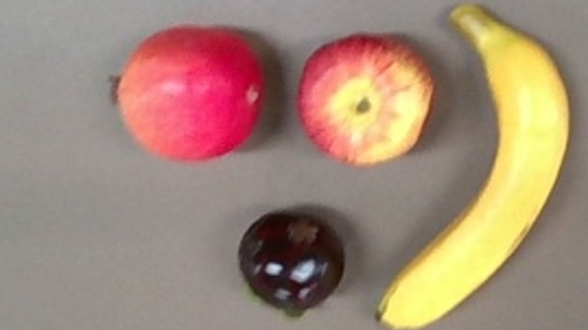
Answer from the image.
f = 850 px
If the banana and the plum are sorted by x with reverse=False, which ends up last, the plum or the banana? The banana
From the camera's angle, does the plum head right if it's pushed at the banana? Yes
